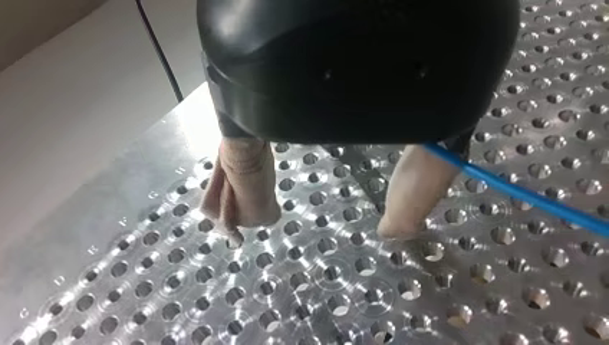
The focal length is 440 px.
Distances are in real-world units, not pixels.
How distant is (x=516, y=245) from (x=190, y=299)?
0.14 meters

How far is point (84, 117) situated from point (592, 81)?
165.1 cm

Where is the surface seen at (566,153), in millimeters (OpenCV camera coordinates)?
(116, -15, 198)

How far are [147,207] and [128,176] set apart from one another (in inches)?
1.27

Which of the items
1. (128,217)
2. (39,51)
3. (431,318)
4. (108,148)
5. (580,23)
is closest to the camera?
(431,318)

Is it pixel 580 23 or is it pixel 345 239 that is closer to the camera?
pixel 345 239

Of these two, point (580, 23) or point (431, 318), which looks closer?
point (431, 318)

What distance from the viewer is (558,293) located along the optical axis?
15.8 cm

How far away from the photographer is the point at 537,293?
0.522ft

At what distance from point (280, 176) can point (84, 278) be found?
106mm

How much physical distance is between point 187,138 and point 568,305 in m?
0.21

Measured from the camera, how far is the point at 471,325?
0.514ft

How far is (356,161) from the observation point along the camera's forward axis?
0.727 feet

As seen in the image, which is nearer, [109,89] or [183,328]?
[183,328]

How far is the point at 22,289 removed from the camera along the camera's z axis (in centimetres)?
21.1

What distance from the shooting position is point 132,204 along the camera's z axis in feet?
0.77

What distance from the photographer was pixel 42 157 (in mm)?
1449

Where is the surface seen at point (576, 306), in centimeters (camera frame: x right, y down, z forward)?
(9.4, 4.2, 15.3)

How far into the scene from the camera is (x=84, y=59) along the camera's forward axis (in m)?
1.86

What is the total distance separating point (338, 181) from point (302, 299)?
0.06 meters

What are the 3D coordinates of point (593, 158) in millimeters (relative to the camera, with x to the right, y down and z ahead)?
(125, -12, 192)

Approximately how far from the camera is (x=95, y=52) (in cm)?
188.7

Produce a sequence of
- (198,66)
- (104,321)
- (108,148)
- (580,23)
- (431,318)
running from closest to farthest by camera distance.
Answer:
(431,318), (104,321), (580,23), (108,148), (198,66)
